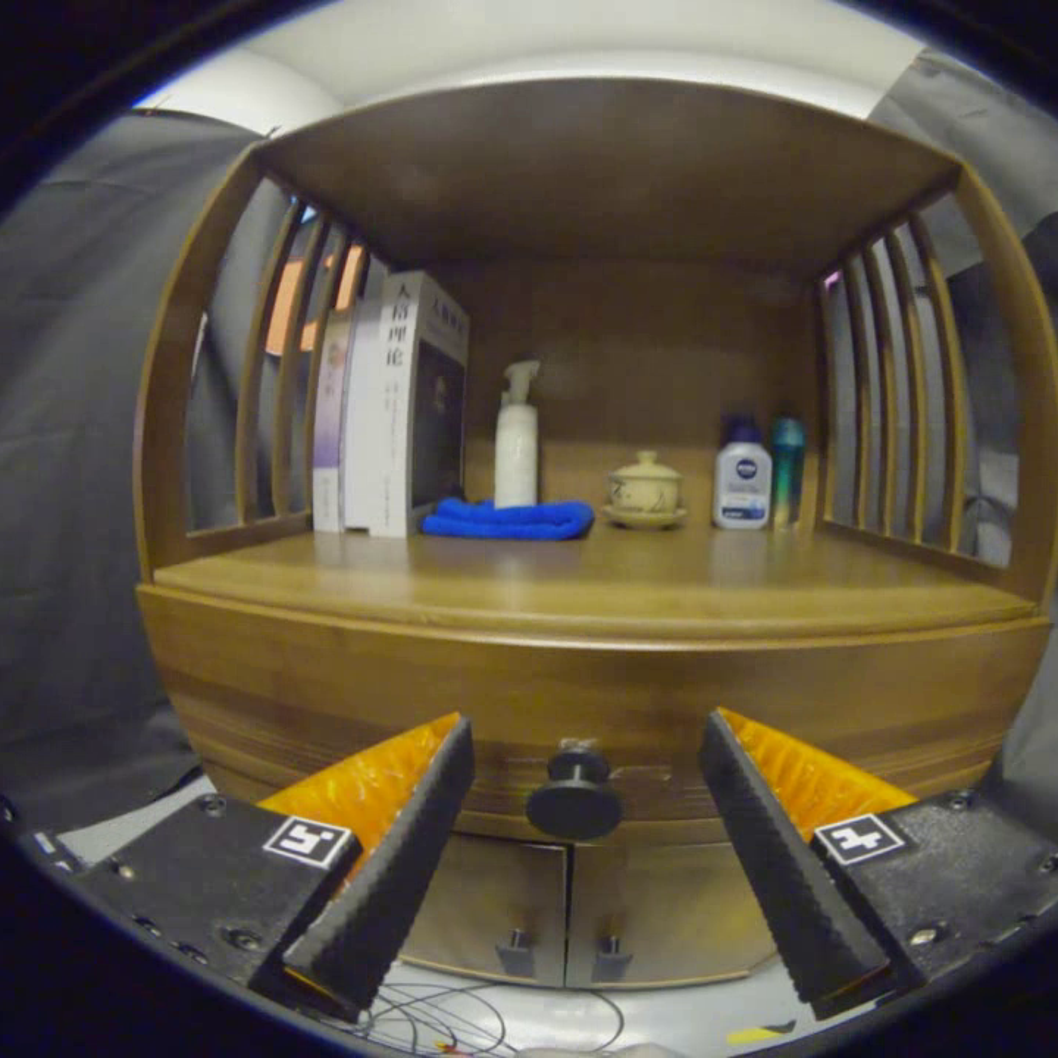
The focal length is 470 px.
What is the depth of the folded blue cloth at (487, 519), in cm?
40.5
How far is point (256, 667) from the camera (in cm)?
19.2
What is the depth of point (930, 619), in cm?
18.6
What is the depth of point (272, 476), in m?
0.342
